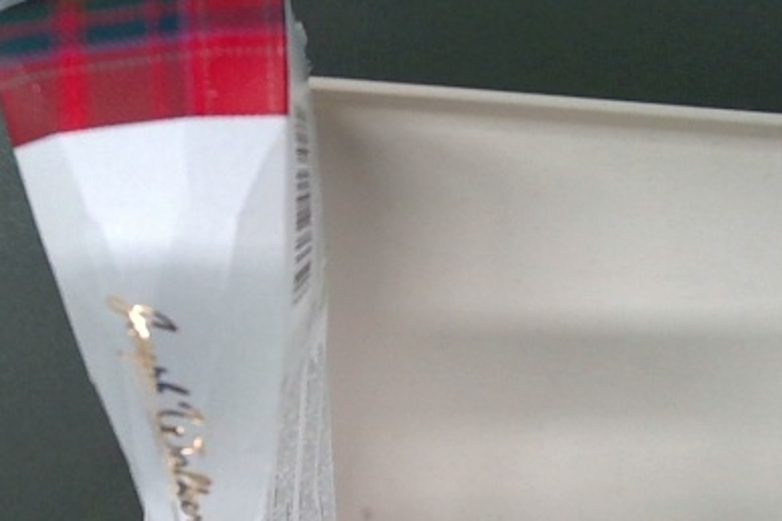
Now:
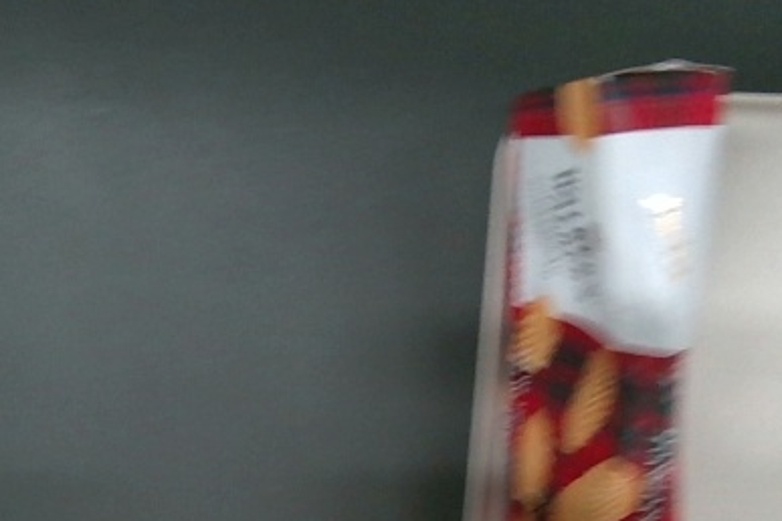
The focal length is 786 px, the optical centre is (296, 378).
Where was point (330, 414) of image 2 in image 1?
out of view
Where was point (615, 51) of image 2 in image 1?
[339, 25]
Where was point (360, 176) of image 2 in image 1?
out of view
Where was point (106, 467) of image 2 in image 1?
out of view
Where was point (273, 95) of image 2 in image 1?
out of view
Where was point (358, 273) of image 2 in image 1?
out of view
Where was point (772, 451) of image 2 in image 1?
out of view
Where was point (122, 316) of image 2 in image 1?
out of view
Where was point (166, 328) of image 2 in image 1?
out of view
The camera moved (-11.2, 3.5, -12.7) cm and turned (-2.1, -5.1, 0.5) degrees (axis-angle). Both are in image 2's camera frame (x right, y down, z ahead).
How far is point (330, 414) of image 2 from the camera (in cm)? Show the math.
In image 1: out of view, so can't triangulate
Depth ≈ 39.1 cm
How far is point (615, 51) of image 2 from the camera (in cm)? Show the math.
In image 1: (339, 25)
Lens distortion: small
Without the rotation = (339, 25) rotated by (2.1, 5.1, -0.5) degrees = (408, -14)
Parallax in x = 408 − 615 = -207 px
Pixels from centre = 408 − 296 = 112 px
Depth = (focal length × move right − pixels from centre × move ahead) / parallax = (786 × (-11.2) − 112 × (-12.7)) / (-207) = (-8803.2 − (-1422.4)) / (-207) = -7380.8 / (-207) = 35.7 cm
